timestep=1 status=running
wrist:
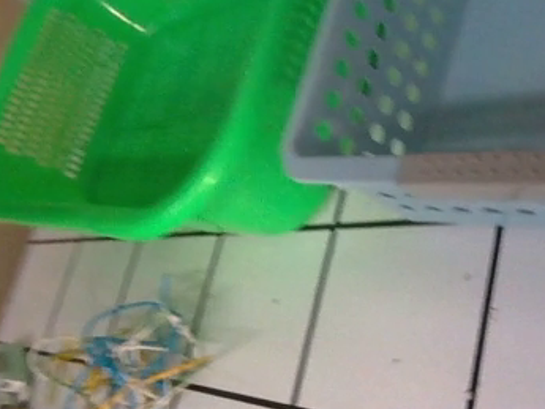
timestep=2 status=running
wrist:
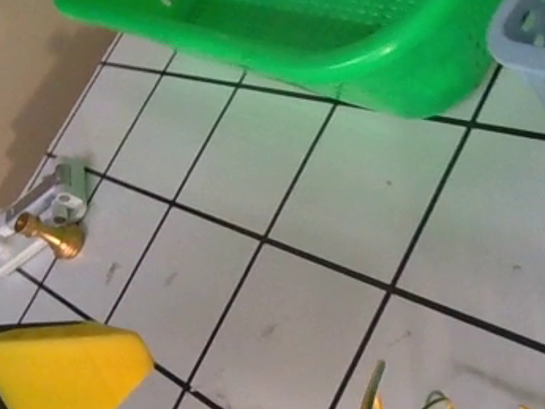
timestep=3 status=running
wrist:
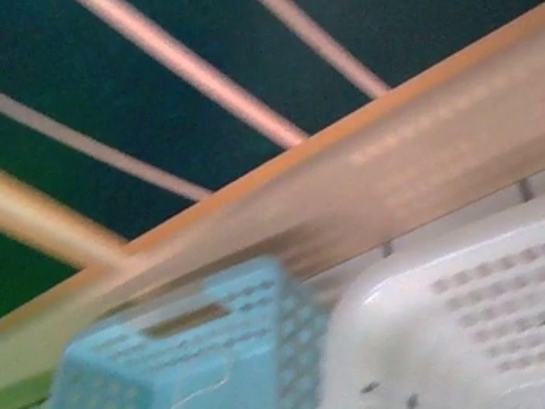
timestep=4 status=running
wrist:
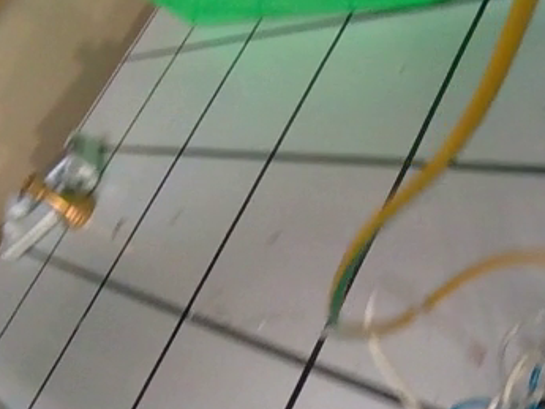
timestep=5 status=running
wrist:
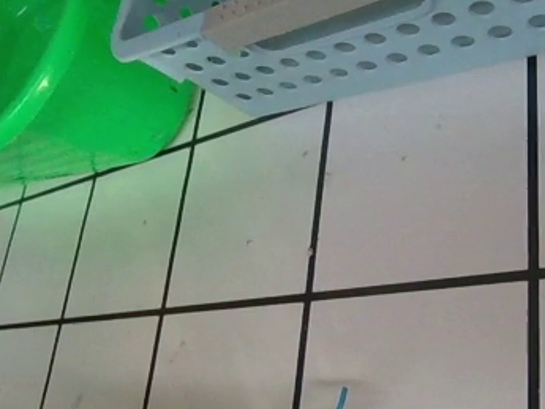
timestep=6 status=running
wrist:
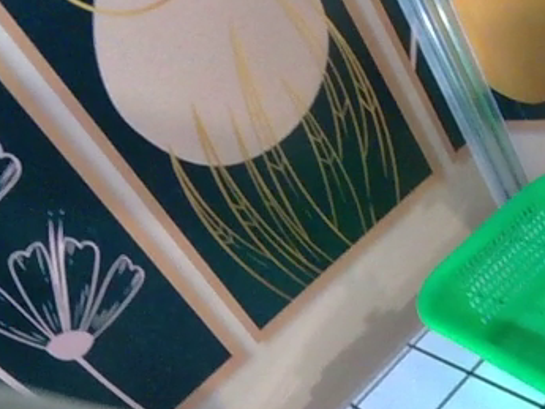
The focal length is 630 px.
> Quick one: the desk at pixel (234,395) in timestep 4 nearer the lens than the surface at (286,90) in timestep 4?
Yes
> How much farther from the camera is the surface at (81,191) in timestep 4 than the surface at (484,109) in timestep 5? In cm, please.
25.1 centimeters
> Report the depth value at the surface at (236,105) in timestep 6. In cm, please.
69.1 centimeters
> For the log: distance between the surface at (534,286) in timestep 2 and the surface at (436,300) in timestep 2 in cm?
4.8 centimeters
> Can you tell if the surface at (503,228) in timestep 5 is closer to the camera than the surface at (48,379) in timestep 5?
Yes
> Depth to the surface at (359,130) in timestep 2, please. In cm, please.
38.1 centimeters
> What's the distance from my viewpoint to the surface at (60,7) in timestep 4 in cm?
66.6 centimeters
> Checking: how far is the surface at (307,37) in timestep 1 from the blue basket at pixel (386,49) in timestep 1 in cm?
3.7 centimeters
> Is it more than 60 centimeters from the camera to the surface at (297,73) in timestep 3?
No
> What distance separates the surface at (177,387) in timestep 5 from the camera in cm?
30.4 centimeters
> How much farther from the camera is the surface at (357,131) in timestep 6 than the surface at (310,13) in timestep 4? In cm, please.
35.1 centimeters
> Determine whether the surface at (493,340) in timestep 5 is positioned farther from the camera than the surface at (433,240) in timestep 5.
No
